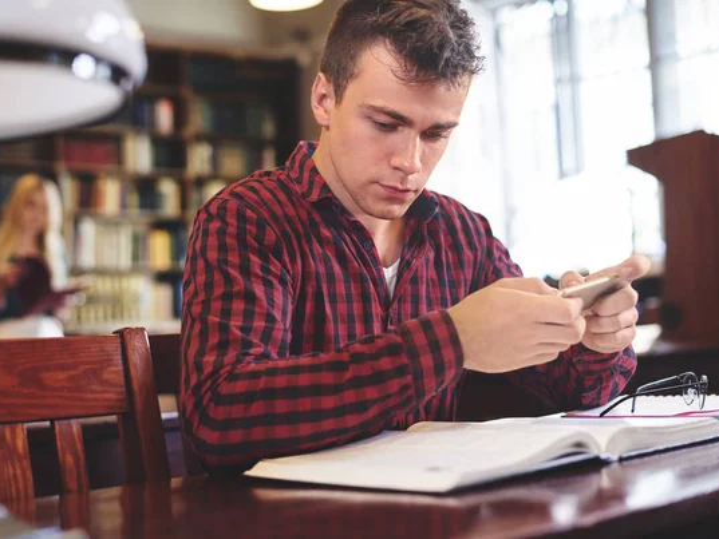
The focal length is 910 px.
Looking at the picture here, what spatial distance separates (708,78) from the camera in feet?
15.4

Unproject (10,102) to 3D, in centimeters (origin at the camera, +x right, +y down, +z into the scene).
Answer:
(-84, -40, 218)

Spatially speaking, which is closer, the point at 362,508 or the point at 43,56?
the point at 362,508

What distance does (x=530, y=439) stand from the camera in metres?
0.85

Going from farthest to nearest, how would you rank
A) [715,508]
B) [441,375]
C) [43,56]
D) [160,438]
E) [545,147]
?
[545,147] > [43,56] > [160,438] > [441,375] > [715,508]

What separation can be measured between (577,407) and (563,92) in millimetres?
4289

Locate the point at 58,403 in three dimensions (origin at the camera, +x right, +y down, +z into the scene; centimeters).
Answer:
(-34, 15, 103)

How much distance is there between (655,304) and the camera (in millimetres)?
3677

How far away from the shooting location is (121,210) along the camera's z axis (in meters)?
5.95

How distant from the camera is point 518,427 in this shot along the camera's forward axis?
3.12 feet

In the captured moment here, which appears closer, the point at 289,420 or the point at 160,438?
the point at 289,420

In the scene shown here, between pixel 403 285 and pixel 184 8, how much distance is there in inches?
216

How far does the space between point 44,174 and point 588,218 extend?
335 cm

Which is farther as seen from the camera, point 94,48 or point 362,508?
point 94,48

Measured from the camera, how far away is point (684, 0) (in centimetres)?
477

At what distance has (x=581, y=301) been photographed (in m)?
0.98

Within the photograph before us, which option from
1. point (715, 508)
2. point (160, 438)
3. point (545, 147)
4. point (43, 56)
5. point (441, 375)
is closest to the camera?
point (715, 508)

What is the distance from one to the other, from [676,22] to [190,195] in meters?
3.23

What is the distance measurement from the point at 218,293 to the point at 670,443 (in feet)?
1.72

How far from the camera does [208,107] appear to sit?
6358 mm

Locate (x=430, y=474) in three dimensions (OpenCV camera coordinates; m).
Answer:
(0.06, 0.17, 0.76)

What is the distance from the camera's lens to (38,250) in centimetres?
460

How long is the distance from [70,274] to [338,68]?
16.0 feet
